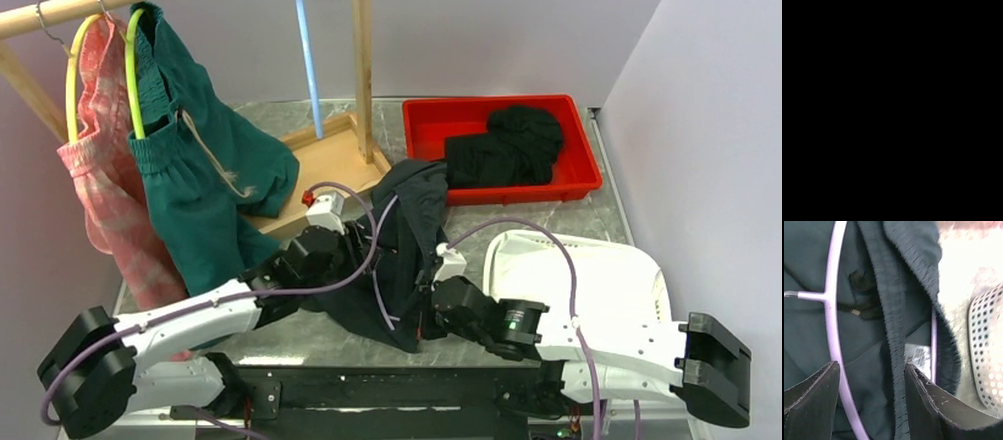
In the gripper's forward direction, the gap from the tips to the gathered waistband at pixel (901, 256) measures 12cm.
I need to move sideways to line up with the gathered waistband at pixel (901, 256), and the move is 2cm right.
